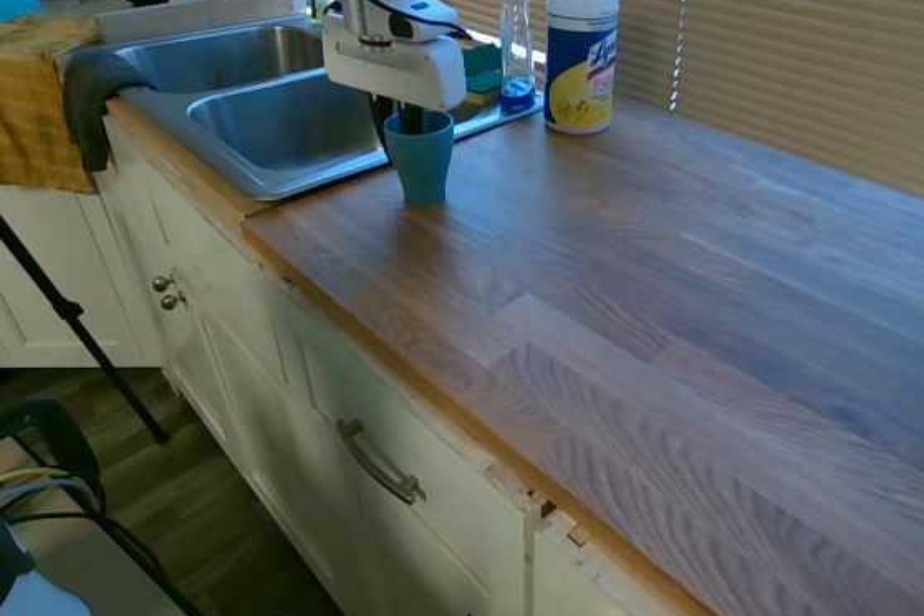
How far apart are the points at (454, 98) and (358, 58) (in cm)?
13.7
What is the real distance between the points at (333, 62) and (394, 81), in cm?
10.3
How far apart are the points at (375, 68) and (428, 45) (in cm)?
9.9
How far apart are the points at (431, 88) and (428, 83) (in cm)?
0.6
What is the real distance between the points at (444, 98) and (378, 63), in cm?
10.1
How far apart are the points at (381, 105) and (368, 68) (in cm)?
4.7
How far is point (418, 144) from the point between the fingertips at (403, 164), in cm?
4.4
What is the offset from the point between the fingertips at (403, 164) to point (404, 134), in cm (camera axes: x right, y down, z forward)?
1.1, -3.1, -4.4
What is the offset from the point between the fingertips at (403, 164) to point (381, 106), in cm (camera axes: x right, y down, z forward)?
-1.8, -6.5, -4.2
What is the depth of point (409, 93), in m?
0.727
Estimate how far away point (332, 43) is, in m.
0.769
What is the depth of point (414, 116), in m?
0.760
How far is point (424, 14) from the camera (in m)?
0.675
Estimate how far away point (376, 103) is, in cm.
78.0
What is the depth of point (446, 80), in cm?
69.0
